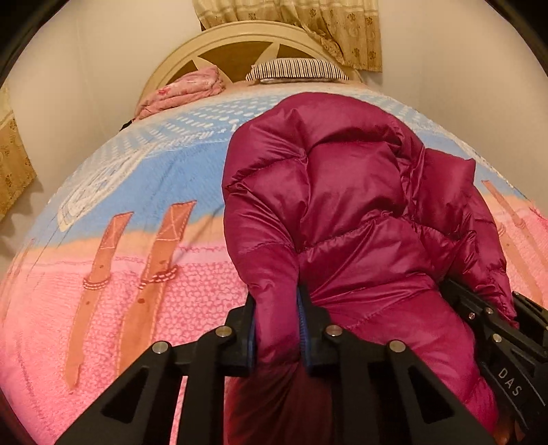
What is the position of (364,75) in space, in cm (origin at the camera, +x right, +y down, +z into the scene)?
(72.5, -130.6, 124.3)

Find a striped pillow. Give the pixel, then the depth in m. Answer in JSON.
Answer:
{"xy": [296, 70], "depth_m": 0.998}

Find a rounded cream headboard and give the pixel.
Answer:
(236,45)

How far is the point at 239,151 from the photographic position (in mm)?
145

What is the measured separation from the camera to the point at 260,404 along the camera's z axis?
0.073 m

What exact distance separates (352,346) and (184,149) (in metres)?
0.476

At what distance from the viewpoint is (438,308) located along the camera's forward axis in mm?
88

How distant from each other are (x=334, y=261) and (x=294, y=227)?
0.101ft

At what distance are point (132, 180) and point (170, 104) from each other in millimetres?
936

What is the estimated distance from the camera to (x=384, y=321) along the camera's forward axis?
93 mm

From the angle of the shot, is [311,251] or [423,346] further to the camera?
[311,251]

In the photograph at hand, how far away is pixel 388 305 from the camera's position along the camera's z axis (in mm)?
100

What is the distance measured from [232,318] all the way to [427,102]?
2083 millimetres

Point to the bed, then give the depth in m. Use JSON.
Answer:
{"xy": [102, 291], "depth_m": 0.182}

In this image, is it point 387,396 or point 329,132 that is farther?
point 329,132

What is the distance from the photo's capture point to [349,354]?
2.37 inches

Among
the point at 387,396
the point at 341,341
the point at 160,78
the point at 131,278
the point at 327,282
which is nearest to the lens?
the point at 387,396

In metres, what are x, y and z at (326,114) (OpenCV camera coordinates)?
(0.037, -0.088, 0.132)

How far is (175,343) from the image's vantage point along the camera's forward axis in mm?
145

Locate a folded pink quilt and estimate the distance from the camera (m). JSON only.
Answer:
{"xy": [185, 91], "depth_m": 0.945}

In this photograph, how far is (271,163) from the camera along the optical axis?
138mm
